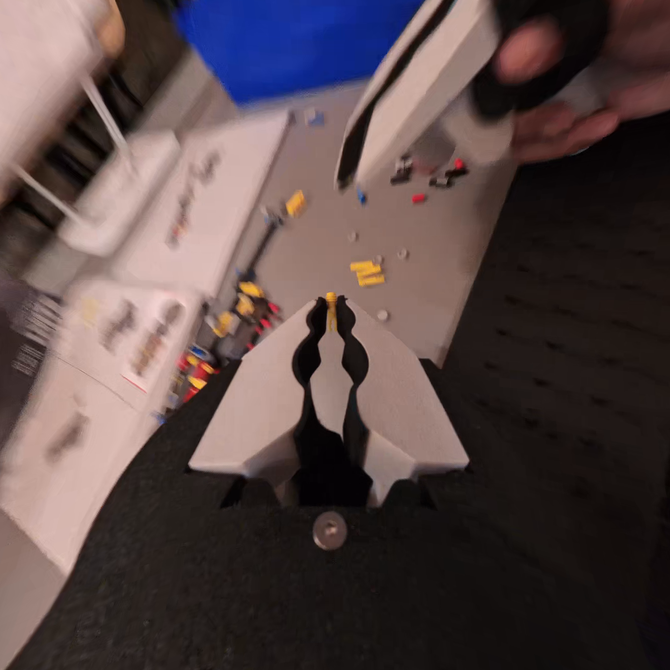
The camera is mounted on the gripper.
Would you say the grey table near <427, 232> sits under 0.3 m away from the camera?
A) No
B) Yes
B
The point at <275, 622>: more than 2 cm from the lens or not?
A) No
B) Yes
B
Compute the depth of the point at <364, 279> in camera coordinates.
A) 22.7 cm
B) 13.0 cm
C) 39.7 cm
A
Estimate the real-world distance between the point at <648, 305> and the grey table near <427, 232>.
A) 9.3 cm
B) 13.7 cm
B
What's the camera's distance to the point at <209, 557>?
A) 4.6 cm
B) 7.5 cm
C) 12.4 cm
A
